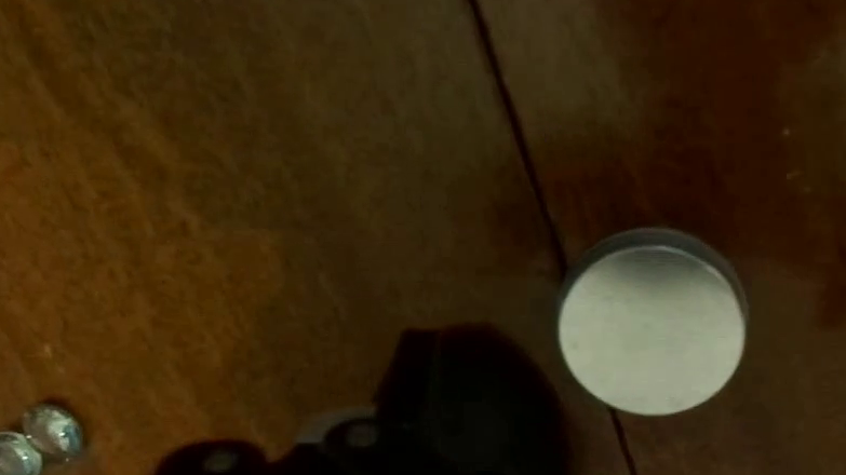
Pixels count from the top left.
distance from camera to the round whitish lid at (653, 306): 176 millimeters
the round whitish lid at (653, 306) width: 41 millimeters
